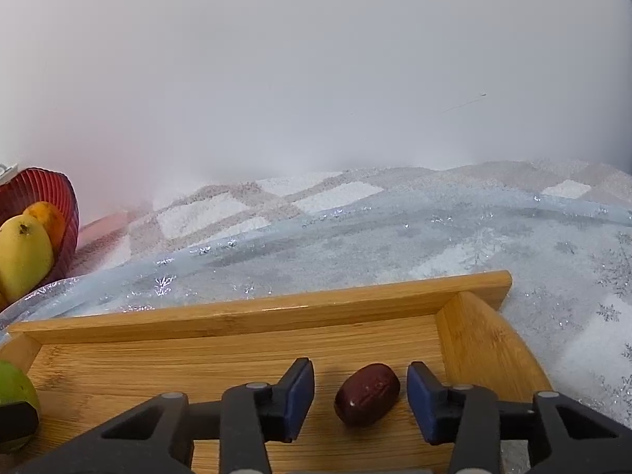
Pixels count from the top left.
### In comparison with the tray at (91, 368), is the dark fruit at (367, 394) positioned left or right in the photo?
right

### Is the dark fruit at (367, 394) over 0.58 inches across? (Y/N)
Y

